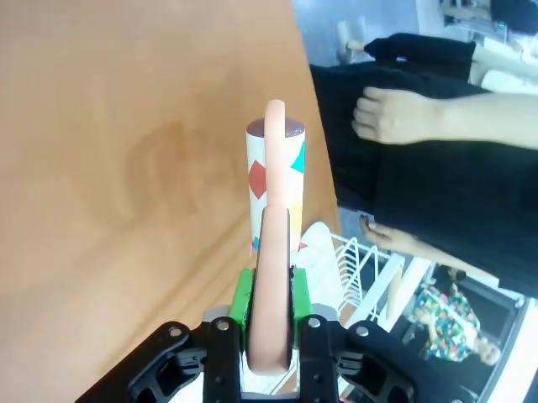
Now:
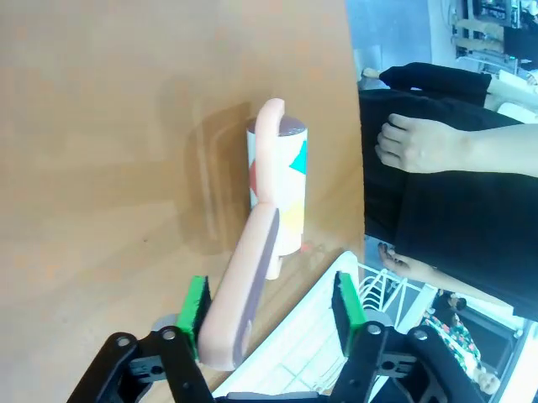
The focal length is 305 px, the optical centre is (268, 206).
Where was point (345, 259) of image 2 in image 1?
[316, 229]
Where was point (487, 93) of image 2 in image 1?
[473, 61]
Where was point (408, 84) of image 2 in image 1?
[393, 55]
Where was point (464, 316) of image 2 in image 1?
[464, 286]
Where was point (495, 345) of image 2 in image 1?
[496, 315]
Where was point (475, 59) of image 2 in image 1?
[464, 27]
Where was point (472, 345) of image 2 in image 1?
[471, 315]
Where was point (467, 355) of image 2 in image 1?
[467, 325]
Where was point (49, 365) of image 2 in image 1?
[36, 336]
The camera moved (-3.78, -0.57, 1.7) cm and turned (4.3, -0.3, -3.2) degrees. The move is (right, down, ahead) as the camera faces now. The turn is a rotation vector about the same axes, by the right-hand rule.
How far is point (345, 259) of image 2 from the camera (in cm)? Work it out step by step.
Match in image 1: (316, 229)
Lens distortion: small
Without the rotation = (316, 229) rotated by (-4.3, 0.3, 3.2) degrees = (316, 255)
Parallax in x = 316 - 345 = -29 px
Pixels from centre = 316 - 268 = 48 px
Depth = (focal length * move right - pixels from centre * move ahead) / parallax = (305 * (-3.78) - 48 * 1.7) / (-29) = (-1152.9 - 81.6) / (-29) = -1234.5 / (-29) = 42.6 cm
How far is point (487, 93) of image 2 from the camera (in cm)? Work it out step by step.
Match in image 1: (473, 61)
Lens distortion: too large to triangulate
Depth by eye ~ 110.0 cm
